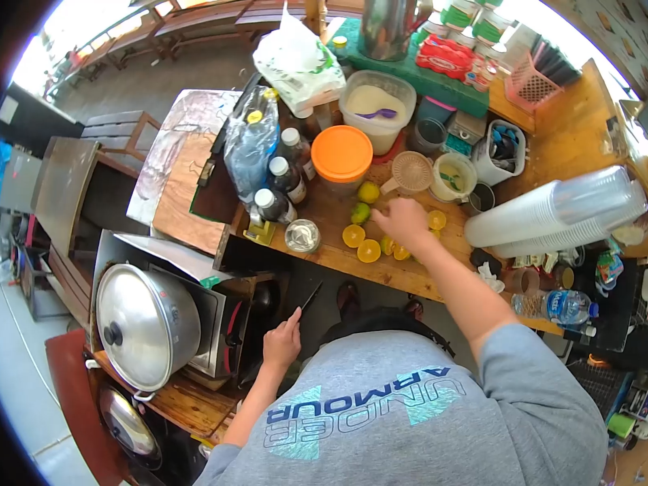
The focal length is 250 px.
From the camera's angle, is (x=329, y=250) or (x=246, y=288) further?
(x=246, y=288)

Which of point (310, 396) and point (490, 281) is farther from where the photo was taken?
point (490, 281)

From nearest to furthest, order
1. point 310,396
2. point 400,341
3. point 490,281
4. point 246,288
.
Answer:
1. point 310,396
2. point 400,341
3. point 490,281
4. point 246,288

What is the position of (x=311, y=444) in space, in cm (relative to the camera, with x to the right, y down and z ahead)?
(-2.1, 21.0, 19.9)

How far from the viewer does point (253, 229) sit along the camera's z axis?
0.61m

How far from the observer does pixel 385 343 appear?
1.226 ft

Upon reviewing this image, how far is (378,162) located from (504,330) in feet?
1.74

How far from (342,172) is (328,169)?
29mm

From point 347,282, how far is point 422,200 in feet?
2.96

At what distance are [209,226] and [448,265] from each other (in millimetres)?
714

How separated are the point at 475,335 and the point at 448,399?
20.4 centimetres

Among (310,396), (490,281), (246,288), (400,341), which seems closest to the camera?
(310,396)

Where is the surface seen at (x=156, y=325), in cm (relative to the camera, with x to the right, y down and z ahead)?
(-38.7, 17.8, 44.9)

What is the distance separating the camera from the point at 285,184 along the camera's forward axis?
492 millimetres

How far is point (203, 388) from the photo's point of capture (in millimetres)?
663

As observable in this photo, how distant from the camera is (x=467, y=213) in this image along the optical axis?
0.61 meters

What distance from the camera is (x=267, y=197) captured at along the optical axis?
0.42 meters

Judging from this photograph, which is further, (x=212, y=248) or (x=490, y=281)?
(x=212, y=248)

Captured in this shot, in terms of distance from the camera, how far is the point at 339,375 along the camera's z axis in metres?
0.31

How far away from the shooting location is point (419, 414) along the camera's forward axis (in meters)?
0.19

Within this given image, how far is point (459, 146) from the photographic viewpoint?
560mm

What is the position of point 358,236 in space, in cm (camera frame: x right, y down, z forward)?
(8.6, -1.7, 61.6)

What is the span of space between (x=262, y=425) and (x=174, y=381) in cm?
63.0
